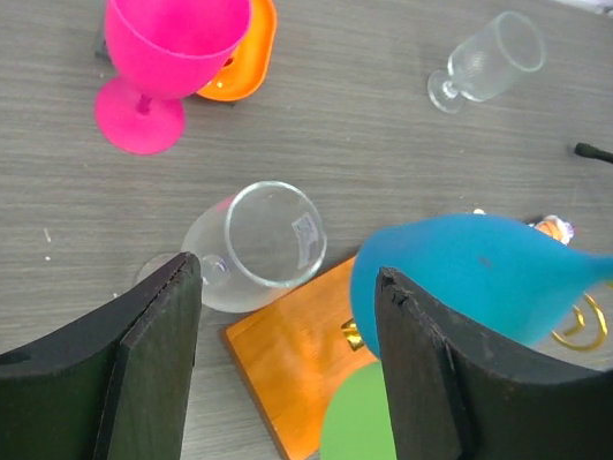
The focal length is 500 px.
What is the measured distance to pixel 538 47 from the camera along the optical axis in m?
0.514

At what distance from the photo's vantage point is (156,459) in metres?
0.101

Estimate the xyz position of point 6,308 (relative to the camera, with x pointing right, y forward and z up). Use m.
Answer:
(-0.213, 0.350, -0.056)

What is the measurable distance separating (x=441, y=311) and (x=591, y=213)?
664 mm

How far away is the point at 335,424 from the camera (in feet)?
0.776

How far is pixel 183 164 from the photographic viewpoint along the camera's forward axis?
17.02 inches

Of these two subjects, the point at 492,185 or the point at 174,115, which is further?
the point at 492,185

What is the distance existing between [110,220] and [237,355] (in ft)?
0.486

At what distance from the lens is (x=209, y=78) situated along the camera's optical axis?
12.45 inches

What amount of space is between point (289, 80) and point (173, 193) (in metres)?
0.174

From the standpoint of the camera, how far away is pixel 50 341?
3.28 inches

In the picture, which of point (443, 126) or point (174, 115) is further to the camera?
point (443, 126)

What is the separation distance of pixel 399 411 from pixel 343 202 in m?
0.389

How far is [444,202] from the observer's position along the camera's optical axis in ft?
1.818

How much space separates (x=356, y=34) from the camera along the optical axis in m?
0.557

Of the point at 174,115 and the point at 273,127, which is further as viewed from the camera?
the point at 273,127

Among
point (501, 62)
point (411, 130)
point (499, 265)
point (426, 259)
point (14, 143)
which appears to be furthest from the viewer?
point (411, 130)

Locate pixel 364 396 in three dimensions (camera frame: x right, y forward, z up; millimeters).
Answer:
(27, 237, -78)

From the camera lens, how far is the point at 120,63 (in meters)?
0.303

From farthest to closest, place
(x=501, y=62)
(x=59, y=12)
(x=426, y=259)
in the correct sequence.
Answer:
1. (x=501, y=62)
2. (x=59, y=12)
3. (x=426, y=259)

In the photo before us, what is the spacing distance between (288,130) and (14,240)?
0.256 m

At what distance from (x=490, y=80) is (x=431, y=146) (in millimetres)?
94

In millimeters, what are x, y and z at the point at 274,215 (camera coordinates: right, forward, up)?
(-15, 230, 7)
